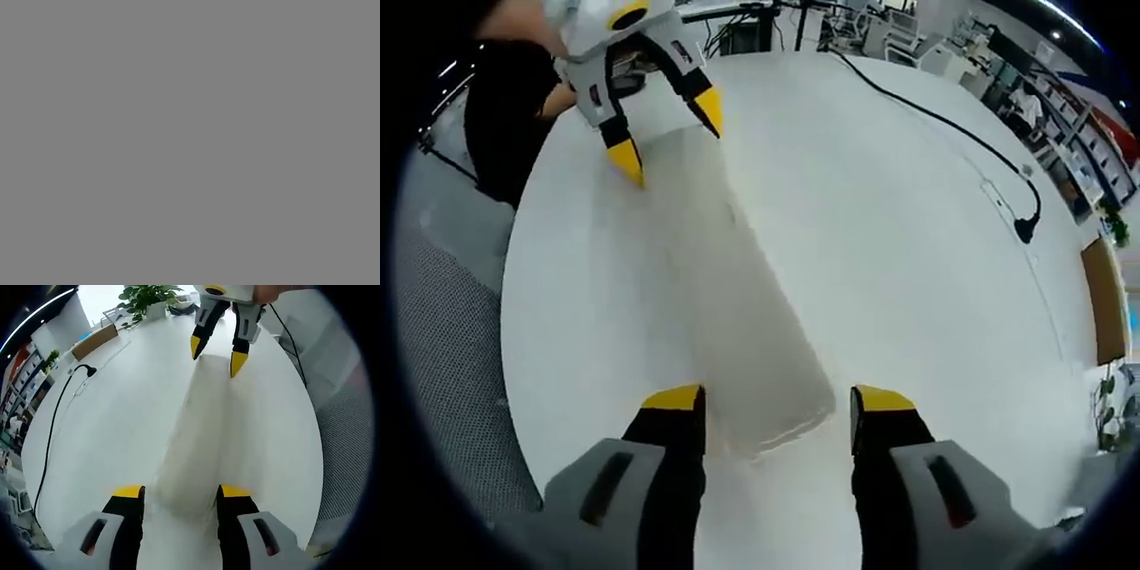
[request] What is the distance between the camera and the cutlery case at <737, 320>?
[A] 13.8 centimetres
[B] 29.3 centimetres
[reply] [A]
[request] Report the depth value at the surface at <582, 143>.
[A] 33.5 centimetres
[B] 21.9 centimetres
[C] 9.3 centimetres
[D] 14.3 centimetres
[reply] [B]
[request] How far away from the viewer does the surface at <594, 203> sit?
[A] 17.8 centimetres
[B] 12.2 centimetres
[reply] [A]
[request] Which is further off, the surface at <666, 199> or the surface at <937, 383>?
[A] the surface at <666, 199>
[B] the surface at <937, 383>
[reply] [A]
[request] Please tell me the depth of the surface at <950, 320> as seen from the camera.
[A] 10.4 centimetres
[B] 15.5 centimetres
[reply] [B]
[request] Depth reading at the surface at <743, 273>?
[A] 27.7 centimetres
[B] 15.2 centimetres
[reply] [B]
